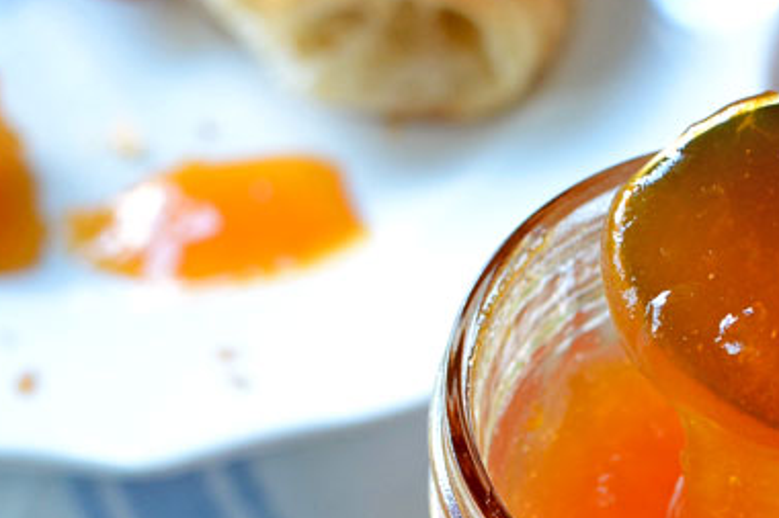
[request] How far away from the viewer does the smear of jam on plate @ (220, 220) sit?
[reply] Around 50.8 cm.
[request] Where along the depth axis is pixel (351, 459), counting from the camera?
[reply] 47.5 cm, roughly.
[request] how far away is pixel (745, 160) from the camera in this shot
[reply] Looks like 33.8 cm.
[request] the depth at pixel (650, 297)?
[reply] Roughly 33.5 cm.
